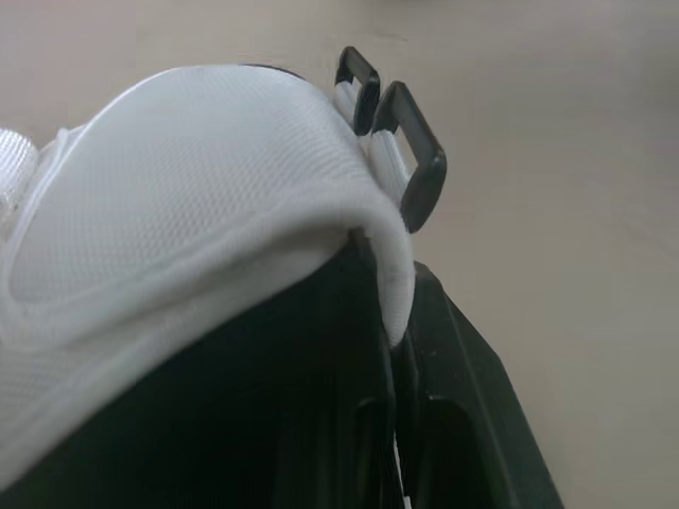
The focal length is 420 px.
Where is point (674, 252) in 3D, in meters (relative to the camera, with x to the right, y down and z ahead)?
(0.117, 0.000, 0.144)

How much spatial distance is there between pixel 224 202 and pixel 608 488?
0.354 feet

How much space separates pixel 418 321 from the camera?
0.213ft

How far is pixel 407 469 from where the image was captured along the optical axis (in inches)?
2.44

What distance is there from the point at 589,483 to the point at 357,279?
8.1 cm

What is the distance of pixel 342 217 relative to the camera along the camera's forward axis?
67mm

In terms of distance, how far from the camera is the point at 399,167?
0.078 metres

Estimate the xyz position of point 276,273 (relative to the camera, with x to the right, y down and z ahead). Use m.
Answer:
(-0.011, 0.003, 0.070)

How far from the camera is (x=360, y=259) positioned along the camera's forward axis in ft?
0.227

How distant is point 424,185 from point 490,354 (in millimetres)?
29

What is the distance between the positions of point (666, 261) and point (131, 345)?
165 mm

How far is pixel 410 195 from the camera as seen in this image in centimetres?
7.0

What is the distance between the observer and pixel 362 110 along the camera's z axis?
90mm

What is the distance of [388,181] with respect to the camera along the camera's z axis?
74 mm

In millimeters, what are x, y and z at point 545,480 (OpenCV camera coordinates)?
(26, 28, 51)

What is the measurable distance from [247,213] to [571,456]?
0.097m

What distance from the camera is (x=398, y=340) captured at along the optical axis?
6.5cm

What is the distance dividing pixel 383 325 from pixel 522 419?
0.077 feet
